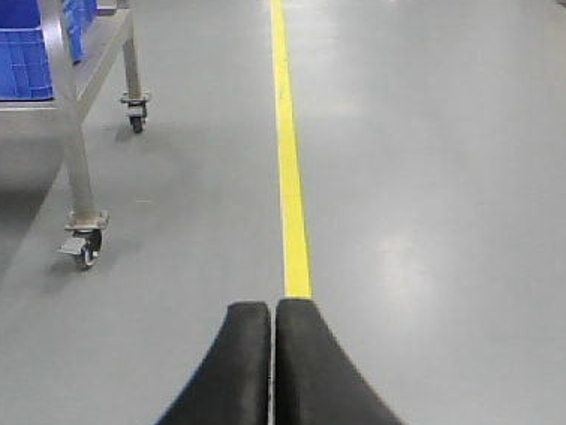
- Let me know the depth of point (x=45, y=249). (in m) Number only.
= 1.795
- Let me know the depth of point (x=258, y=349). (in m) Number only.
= 0.099
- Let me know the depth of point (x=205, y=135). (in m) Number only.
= 2.327
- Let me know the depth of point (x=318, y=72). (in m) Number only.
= 2.780
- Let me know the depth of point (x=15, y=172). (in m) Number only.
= 2.131
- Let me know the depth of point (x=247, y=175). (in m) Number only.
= 2.093
